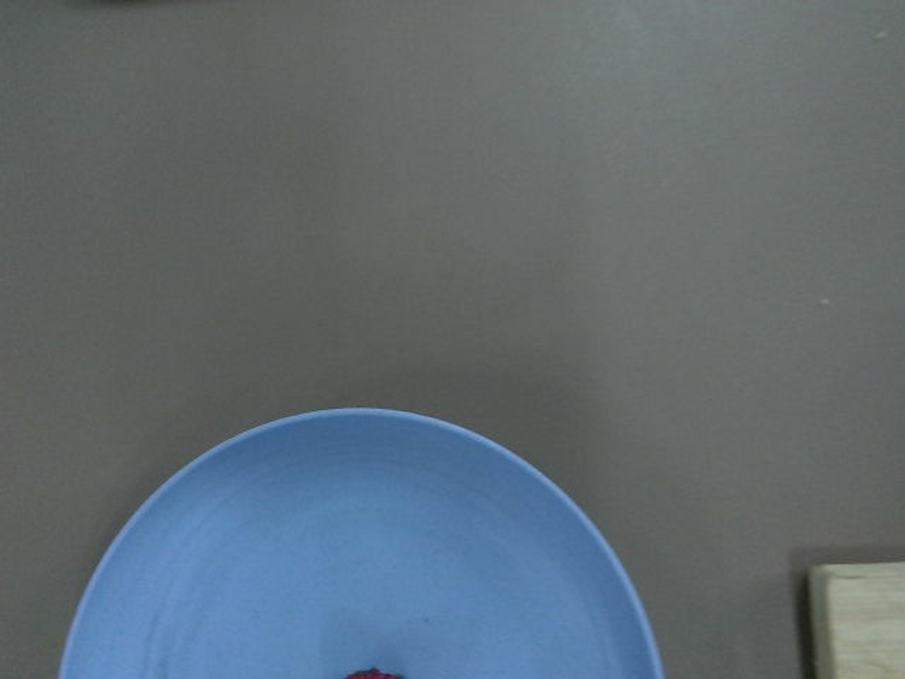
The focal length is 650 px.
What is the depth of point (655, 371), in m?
0.269
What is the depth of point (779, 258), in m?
0.271
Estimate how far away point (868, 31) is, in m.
0.282
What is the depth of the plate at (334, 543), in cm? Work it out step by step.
Real size ≈ 18.3 cm
Edges: (112, 543), (605, 543)
Apparent size = 605 − 112 = 493 px
Distance from the camera = focal length × real size ÷ apparent size = 650 × 18.3 ÷ 493 = 24.1 cm
